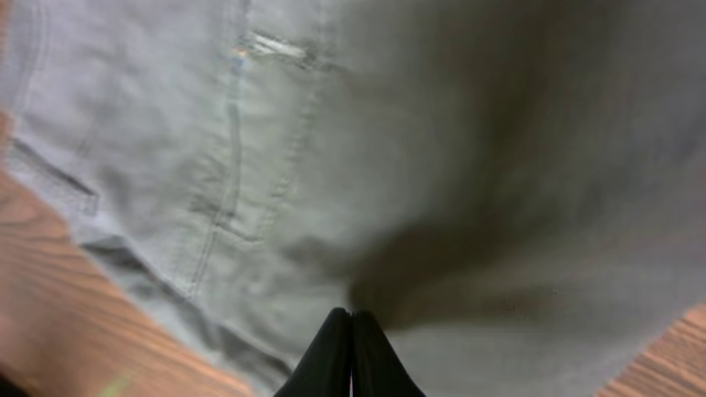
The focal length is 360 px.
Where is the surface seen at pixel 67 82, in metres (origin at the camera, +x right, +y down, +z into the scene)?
(-0.147, -0.060, 0.185)

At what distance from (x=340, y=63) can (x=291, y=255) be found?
8.2 centimetres

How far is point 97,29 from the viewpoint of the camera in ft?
0.56

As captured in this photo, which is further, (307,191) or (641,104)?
(307,191)

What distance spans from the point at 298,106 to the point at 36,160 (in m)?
0.18

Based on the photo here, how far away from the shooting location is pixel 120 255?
0.20m

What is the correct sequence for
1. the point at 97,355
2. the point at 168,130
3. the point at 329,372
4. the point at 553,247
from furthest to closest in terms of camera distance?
the point at 97,355 → the point at 168,130 → the point at 553,247 → the point at 329,372

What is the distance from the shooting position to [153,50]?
0.16 metres

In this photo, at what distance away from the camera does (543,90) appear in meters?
0.11

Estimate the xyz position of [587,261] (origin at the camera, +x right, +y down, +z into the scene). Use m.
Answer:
(0.080, 0.022, 0.119)

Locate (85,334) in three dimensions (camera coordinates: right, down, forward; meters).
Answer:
(-0.188, 0.098, 0.252)

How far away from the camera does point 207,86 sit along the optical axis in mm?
155

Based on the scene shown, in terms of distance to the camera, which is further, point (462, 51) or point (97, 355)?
point (97, 355)

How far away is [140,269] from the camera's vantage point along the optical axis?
0.20 meters

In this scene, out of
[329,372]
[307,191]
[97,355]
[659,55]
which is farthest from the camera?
[97,355]

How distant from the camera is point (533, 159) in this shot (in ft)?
0.38

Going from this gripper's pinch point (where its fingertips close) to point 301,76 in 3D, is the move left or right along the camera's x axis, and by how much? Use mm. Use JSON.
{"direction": "left", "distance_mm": 18}

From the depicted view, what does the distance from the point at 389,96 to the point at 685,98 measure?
0.280ft

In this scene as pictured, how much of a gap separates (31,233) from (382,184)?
0.822 ft

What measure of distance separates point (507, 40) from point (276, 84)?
0.277 ft

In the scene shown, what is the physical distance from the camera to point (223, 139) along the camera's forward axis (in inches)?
6.21

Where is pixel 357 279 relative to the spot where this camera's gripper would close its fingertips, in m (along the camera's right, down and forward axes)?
(0.004, 0.000, 0.056)

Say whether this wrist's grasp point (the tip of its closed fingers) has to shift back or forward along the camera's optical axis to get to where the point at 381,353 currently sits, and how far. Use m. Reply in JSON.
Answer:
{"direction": "back", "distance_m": 0.027}

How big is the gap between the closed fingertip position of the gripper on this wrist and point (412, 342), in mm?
61

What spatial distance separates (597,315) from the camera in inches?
4.87

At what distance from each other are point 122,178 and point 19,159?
88 millimetres

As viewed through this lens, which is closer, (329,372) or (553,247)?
(329,372)
